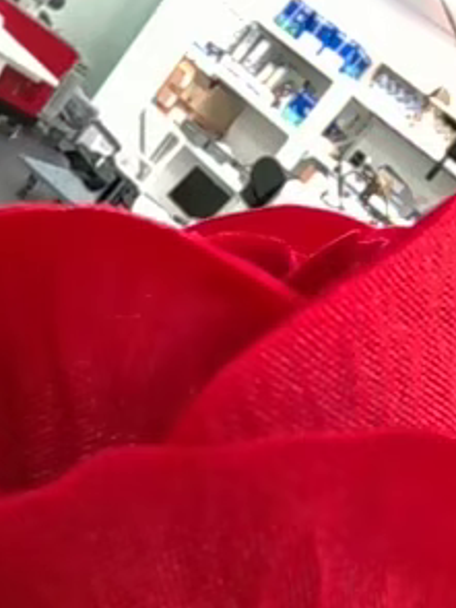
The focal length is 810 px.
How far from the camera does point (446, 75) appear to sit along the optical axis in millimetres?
5489

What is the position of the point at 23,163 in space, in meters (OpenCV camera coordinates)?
(-1.379, -0.937, 5.657)

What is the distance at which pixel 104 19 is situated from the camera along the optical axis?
5937 mm

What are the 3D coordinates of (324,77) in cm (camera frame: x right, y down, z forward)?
(65.3, -150.8, 559.8)

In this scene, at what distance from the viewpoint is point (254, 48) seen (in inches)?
225.58

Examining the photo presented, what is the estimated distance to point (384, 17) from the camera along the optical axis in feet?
18.526

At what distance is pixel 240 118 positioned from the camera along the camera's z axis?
5.702 metres

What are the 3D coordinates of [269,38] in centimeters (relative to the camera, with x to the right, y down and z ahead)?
(28.6, -180.0, 573.2)

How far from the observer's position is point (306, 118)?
5568mm

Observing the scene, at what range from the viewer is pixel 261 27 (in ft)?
18.876

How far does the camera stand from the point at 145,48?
5.980 m

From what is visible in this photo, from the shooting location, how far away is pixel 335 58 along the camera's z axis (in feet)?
18.445
